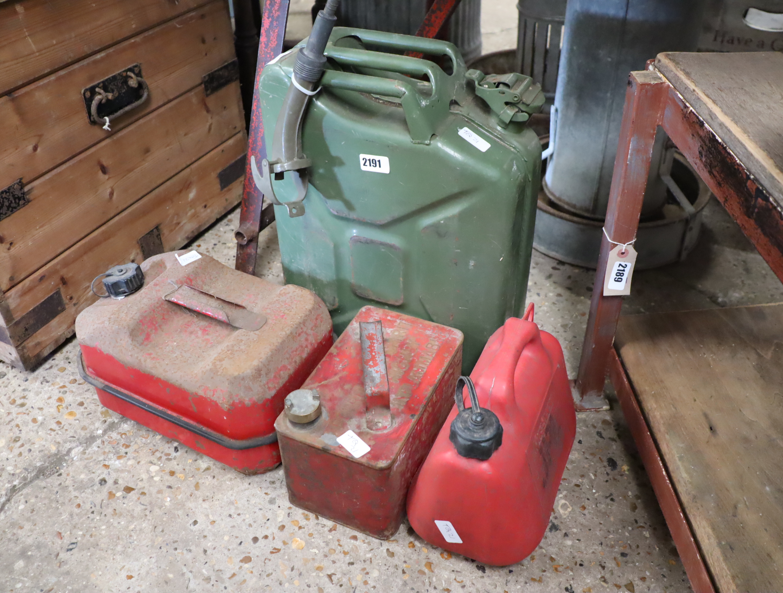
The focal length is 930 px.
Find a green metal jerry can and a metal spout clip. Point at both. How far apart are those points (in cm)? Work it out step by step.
Green metal jerry can: at (409, 185), depth ~ 109.3 cm
Metal spout clip: at (270, 191), depth ~ 115.0 cm
Gap in the image plane ~ 17.1 cm
Depth gap = 115.0 - 109.3 = 5.7 cm
Distance = sqrt(gap in the image plane**2 + depth gap**2) = sqrt(17.1**2 + 5.7**2) = 18.0 cm
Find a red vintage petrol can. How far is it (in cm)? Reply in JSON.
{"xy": [506, 460], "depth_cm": 94.9}
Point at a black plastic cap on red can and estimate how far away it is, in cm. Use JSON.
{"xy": [474, 426], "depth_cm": 93.6}
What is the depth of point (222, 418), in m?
1.07
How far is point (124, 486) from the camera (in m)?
1.13
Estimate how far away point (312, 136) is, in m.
1.12
